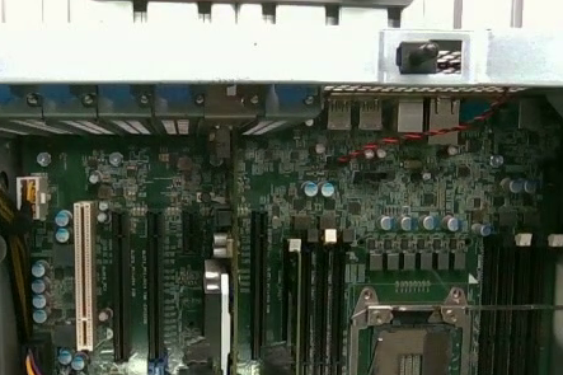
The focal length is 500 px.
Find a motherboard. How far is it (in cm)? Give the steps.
Position in the image: (332, 238)
Opposite edges: (35, 331), (548, 264)
Apparent size = √((548 - 35)² + (331 - 264)²) = 517 px
Physical size ≈ 31.6 cm
Depth = focal length · physical size / apparent size = 500 · 31.6 / 517 = 30.6 cm
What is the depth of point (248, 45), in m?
0.144
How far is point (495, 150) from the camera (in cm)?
30.3
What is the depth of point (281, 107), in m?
0.186
